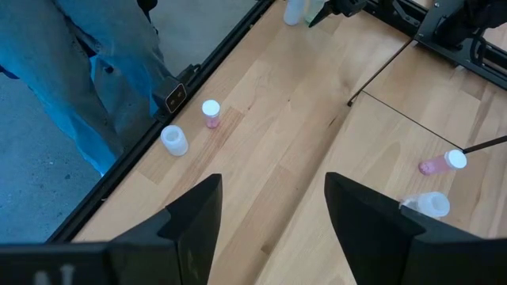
Looking at the image, is the pink bottle @ (451,161) situated on the gripper's left or right? Answer: right
If I'm looking through this camera, how far away is the pink bottle @ (451,161)? Measure in millimetres. A rough figure will do. Answer: 354 mm
